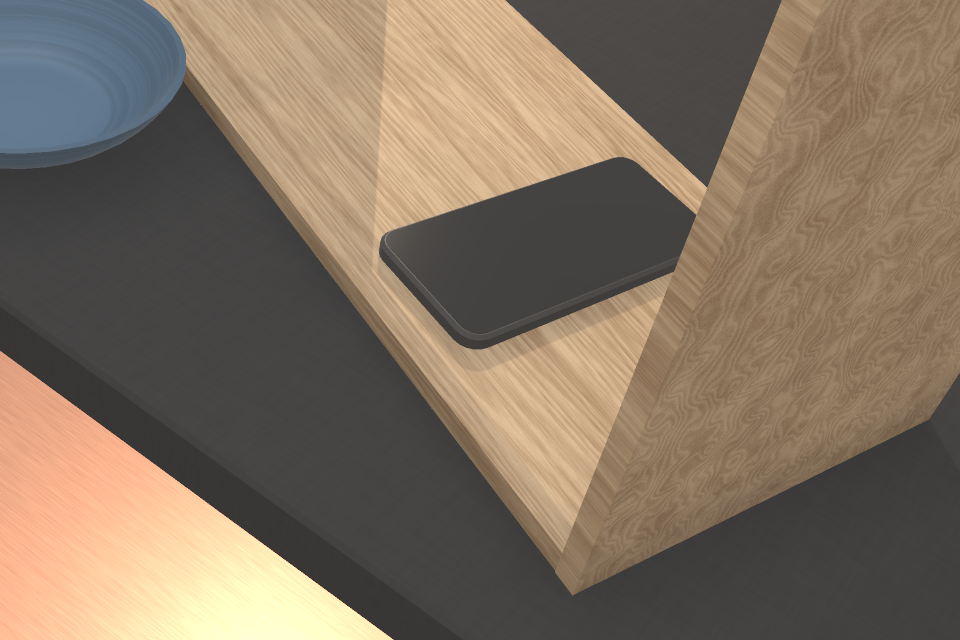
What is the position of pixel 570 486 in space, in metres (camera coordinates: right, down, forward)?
(0.032, 0.058, 0.436)

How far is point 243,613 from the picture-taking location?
1.419 meters

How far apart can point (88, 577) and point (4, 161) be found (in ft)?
3.390

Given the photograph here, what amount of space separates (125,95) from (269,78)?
0.217ft

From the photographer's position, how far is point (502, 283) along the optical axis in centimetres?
49.4

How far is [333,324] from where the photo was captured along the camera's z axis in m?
0.486

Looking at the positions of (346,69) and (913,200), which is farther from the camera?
(346,69)

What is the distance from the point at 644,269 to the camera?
0.517m

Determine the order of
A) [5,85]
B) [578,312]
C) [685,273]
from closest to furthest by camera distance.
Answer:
[685,273] → [578,312] → [5,85]

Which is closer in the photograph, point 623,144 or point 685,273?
point 685,273

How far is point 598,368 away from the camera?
0.481 metres

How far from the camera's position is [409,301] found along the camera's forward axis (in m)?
0.488

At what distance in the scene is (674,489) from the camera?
1.323ft

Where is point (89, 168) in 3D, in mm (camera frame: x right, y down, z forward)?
(-165, -64, 525)

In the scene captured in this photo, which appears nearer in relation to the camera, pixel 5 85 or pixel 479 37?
pixel 5 85

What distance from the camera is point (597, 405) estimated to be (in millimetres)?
467

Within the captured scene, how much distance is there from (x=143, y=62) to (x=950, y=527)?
1.287 ft

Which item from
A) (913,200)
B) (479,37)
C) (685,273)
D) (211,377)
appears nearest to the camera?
(685,273)

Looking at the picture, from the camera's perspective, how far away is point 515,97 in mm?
606

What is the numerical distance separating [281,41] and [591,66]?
6.52 inches

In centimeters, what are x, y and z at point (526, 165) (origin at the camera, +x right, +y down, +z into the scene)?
(2.1, -7.1, 56.7)

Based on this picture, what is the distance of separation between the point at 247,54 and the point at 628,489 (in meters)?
0.315

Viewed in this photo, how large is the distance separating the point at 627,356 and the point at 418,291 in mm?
86
